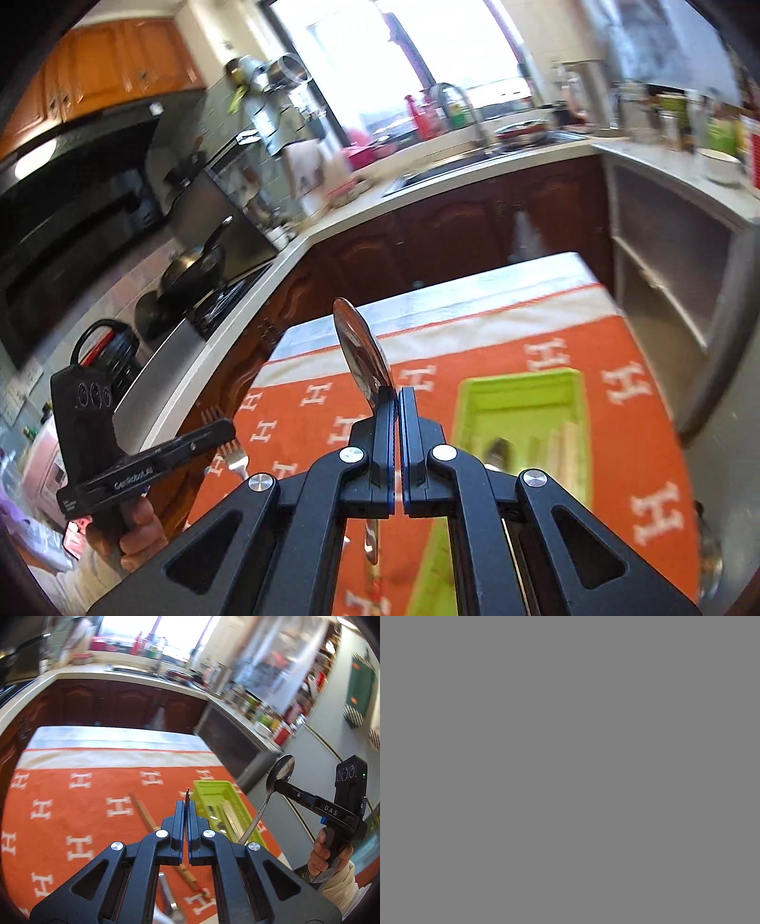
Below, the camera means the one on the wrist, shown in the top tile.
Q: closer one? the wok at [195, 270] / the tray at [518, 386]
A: tray
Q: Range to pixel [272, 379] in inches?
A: 24.1
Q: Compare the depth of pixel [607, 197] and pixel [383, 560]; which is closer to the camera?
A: pixel [383, 560]
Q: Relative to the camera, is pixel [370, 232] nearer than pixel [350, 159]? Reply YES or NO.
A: YES
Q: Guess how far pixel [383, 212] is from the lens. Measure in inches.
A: 44.6
